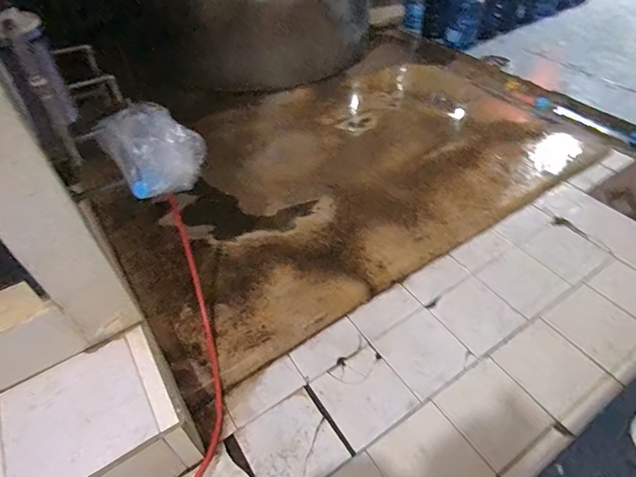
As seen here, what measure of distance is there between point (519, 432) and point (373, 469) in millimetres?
519

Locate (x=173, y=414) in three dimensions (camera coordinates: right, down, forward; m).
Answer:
(-0.418, 0.510, 1.212)

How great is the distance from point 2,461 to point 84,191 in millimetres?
811

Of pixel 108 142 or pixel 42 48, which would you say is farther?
pixel 108 142

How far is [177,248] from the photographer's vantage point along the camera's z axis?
6.107ft

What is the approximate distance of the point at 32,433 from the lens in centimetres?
125.0

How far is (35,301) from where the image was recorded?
4.119 feet

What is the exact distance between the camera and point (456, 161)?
241.9 cm

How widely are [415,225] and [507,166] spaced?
2.264 feet

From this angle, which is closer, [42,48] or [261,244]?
[42,48]

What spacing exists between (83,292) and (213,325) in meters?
0.546

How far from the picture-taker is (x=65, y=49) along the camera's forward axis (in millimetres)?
1020

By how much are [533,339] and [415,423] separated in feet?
1.927

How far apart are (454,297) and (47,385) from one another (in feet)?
5.060

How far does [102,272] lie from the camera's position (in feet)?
4.354

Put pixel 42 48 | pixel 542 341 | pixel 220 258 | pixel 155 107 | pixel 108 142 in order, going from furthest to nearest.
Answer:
1. pixel 220 258
2. pixel 542 341
3. pixel 155 107
4. pixel 108 142
5. pixel 42 48

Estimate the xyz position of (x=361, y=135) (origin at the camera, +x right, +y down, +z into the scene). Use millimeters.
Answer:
(269, -638, 2592)

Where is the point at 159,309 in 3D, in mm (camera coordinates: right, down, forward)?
(-654, 292, 1715)

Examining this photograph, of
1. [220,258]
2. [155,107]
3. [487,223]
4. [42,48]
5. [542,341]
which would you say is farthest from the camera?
[487,223]

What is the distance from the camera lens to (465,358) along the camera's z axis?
1633 mm

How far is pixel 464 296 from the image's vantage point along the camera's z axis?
1.832 metres

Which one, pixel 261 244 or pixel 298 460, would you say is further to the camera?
pixel 261 244

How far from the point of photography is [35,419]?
49.84 inches
